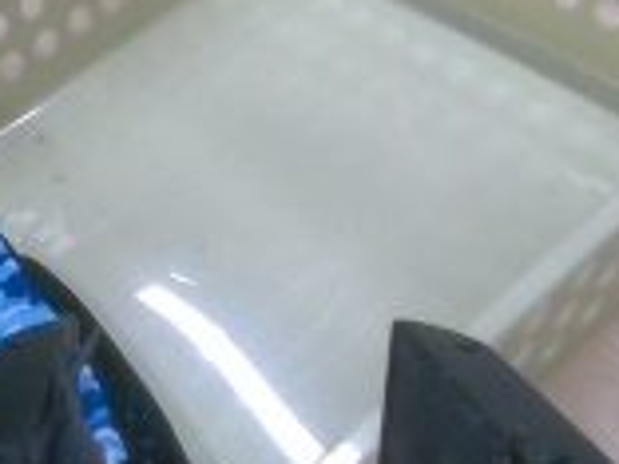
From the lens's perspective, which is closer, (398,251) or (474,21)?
(398,251)

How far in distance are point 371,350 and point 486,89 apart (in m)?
0.106

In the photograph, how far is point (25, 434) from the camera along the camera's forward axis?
71 mm

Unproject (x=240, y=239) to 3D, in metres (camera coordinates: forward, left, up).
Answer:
(0.267, 0.022, -0.003)

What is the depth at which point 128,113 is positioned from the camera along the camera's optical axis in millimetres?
305

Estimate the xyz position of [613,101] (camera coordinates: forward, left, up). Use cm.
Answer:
(29.3, -9.1, 3.9)

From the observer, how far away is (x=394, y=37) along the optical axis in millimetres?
319

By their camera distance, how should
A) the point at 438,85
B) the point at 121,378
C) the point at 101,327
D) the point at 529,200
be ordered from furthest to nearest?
the point at 438,85, the point at 529,200, the point at 101,327, the point at 121,378

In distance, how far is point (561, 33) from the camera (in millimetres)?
302

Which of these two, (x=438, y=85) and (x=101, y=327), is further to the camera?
(x=438, y=85)

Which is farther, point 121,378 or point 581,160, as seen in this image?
point 581,160

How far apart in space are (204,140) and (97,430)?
0.125 meters

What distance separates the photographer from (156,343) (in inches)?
9.65

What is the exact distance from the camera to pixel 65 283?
259mm

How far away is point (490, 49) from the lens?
312 mm

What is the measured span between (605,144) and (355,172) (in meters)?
0.074

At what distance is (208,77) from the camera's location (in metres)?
0.314

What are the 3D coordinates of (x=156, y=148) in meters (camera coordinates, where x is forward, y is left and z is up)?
(0.293, 0.052, 0.028)

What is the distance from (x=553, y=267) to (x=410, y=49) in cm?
17.2

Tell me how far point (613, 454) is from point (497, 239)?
69 mm

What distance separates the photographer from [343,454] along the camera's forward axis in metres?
0.136

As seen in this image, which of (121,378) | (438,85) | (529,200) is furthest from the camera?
(438,85)

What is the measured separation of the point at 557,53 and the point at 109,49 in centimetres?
15.5
